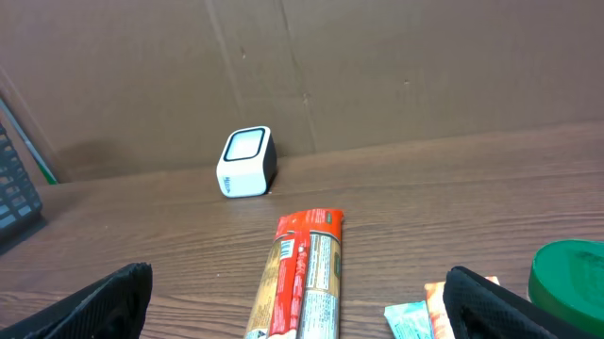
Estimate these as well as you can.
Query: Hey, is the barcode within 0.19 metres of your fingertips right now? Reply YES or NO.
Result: NO.
